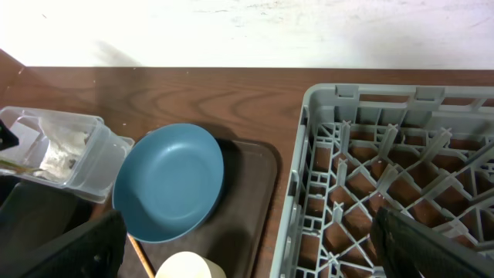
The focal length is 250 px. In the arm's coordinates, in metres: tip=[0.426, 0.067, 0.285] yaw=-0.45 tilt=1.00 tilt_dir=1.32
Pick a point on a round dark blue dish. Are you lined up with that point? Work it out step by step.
Round dark blue dish: pixel (167, 189)
Spot straight below the gripper: (307, 270)
Gap right in the image ≈ -0.233 m
Gap up in the image ≈ 0.131 m
Image right, in the arm's axes = (cos(yaw), sin(yaw)) = (cos(-0.45), sin(-0.45)) = (0.900, -0.435)
Image up, in the arm's axes = (-sin(yaw), cos(yaw)) = (0.435, 0.900)
Move = gap right × image right + gap up × image up = -0.233 × (0.900, -0.435) + 0.131 × (0.435, 0.900) = (-0.153, 0.219) m
New position = tip + move = (0.426, 0.067) + (-0.153, 0.219) = (0.273, 0.286) m
Length of the move = √((-0.153)² + 0.219²) = 0.267 m
Lined up (within 0.02 m)? 0.267 ≥ 0.02, so no
